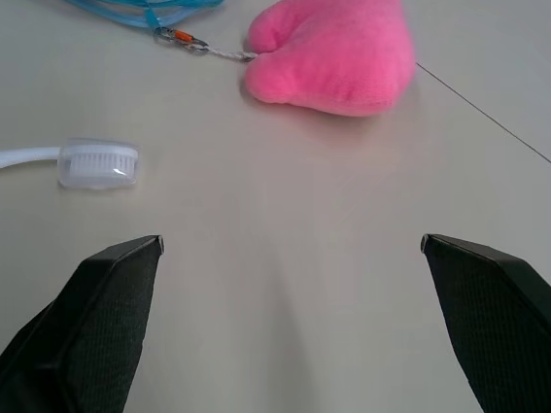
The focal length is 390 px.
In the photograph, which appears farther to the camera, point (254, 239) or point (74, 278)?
point (254, 239)

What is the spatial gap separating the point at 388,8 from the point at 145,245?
0.622ft

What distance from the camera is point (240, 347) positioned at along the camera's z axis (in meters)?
0.154

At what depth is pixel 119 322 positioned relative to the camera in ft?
0.234

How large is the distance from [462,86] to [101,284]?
29.9 centimetres

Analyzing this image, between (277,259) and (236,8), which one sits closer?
(277,259)

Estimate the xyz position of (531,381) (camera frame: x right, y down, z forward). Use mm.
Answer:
(42, 29, 63)

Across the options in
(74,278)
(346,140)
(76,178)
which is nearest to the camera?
(74,278)

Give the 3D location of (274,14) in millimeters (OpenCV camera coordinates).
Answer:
(-1, -116, 232)

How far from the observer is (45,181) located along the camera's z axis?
168mm

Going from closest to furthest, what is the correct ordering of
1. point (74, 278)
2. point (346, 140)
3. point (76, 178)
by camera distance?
point (74, 278) < point (76, 178) < point (346, 140)

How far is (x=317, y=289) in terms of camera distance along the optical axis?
0.578ft

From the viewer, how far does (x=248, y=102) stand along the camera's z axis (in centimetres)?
22.9

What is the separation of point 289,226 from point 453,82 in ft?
0.623

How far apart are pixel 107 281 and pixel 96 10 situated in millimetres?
222

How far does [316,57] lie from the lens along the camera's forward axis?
0.202 meters

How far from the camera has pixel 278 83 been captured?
0.695 feet

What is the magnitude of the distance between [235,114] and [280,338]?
0.419 ft

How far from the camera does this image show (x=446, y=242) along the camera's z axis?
0.301ft

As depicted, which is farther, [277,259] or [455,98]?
[455,98]

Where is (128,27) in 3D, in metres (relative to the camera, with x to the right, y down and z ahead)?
(-0.090, -0.110, 0.232)

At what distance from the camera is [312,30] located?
0.677ft

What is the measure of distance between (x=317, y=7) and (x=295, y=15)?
1.4 cm
